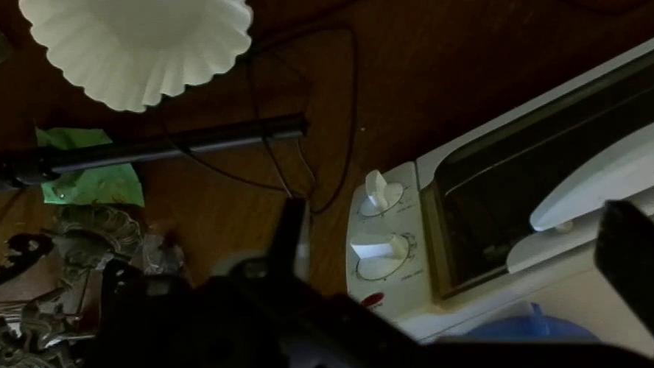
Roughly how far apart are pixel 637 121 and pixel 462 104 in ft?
0.447

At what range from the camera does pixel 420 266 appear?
1.121ft

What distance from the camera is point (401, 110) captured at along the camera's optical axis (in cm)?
46.5

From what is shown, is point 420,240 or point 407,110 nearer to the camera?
point 420,240

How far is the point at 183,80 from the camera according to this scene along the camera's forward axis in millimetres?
406

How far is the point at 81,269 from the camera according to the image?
1.647 ft

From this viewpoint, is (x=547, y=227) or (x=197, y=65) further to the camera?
(x=197, y=65)

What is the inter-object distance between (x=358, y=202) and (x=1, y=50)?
1.036 ft

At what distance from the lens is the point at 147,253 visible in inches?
20.97

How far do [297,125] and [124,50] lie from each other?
6.11 inches

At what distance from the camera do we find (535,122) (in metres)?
0.411

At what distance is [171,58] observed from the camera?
431 mm

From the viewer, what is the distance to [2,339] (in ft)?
1.359

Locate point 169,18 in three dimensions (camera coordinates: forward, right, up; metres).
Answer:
(0.432, -0.126, 0.133)

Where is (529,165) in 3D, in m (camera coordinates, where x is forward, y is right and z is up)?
(0.402, 0.153, 0.014)

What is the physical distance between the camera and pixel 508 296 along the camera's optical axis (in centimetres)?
29.8

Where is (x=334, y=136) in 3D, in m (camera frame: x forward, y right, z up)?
(0.482, 0.007, 0.043)

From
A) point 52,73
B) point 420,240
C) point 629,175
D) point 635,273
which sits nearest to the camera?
point 635,273

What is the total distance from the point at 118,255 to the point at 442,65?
343 millimetres

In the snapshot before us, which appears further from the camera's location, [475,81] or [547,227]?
[475,81]

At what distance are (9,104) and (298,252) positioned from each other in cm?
45.6

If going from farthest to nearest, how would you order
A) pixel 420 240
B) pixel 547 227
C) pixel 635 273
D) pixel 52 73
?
pixel 52 73 → pixel 420 240 → pixel 547 227 → pixel 635 273

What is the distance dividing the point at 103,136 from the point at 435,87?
29.0cm
